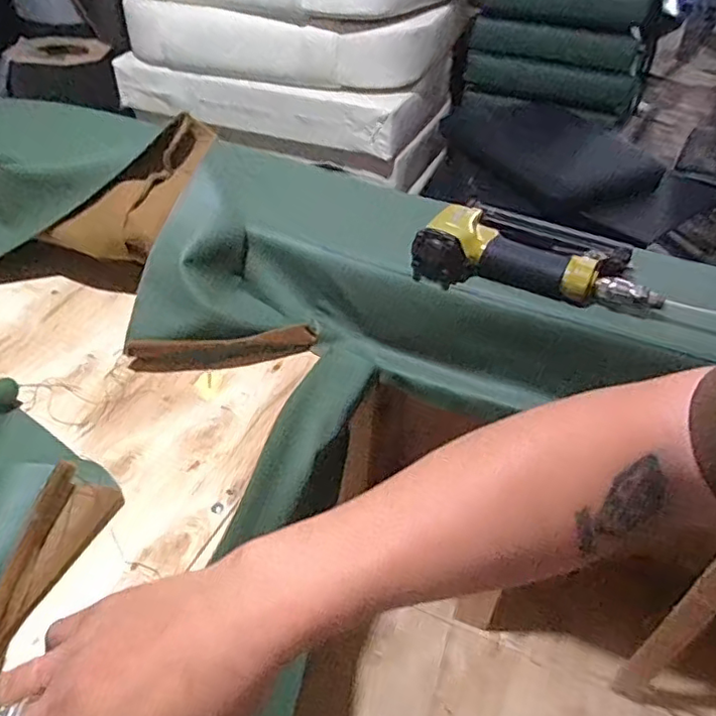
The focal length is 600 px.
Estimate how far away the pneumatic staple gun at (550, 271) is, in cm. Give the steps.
Endpoints: (412, 267), (666, 301)
Physical span ≈ 26.3 cm
Apparent span = sqrt((666 - 412)^2 + (301 - 267)^2) = 256 px
Distance from the camera = focal length * physical span / apparent span = 600 * 26.3 / 256 = 61.6 cm
